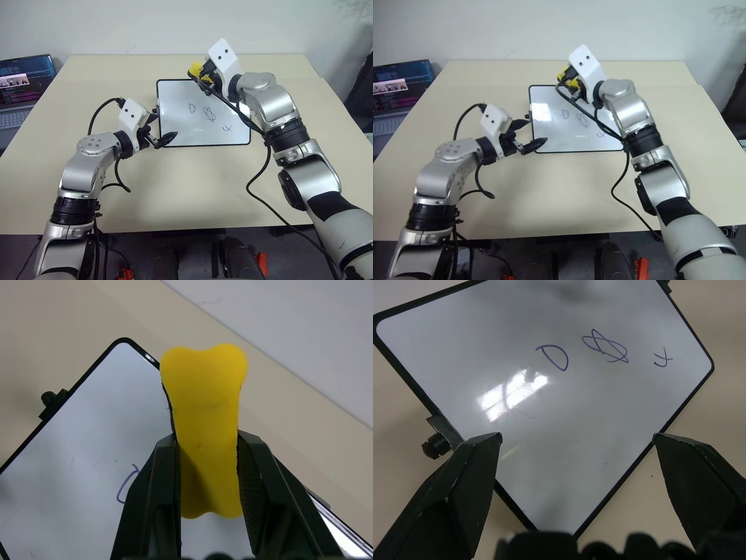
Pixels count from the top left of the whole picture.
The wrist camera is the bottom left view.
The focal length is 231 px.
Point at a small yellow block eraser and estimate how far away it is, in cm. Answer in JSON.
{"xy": [204, 438], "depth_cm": 8.4}
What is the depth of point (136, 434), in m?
0.171
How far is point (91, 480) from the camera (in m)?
0.173
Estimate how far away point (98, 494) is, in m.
0.170
